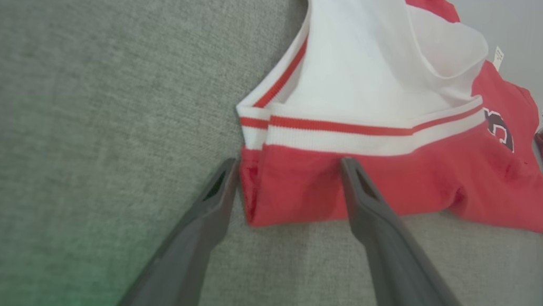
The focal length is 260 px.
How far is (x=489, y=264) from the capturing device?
0.610ft

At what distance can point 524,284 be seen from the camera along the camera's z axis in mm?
215

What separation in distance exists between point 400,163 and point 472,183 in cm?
8.3

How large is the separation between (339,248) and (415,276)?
61 mm

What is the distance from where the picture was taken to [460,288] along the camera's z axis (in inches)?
6.19

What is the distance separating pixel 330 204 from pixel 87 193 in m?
0.089

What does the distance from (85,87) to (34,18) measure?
1.04 inches

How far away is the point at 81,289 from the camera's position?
0.236ft

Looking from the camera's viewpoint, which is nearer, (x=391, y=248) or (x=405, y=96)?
(x=391, y=248)

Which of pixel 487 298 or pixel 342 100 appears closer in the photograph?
pixel 342 100

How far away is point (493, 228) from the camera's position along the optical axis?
0.204 metres

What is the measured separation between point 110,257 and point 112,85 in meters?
0.054

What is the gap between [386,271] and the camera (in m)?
0.063

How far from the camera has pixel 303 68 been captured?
0.390 ft

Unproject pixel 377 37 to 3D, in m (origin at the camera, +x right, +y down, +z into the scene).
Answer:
(0.062, -0.068, 0.147)

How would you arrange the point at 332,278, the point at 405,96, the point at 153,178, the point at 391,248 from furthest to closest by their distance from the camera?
the point at 405,96
the point at 332,278
the point at 153,178
the point at 391,248

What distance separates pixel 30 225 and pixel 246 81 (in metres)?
0.085

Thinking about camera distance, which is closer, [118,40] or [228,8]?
[118,40]

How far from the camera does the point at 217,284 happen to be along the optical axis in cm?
8.9

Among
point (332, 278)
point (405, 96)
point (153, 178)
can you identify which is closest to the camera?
point (153, 178)

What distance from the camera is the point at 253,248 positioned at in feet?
0.320

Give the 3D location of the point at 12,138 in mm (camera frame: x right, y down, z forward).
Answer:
(-72, -4, 71)

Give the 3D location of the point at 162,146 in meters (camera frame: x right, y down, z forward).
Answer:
(-0.037, -0.002, 0.089)
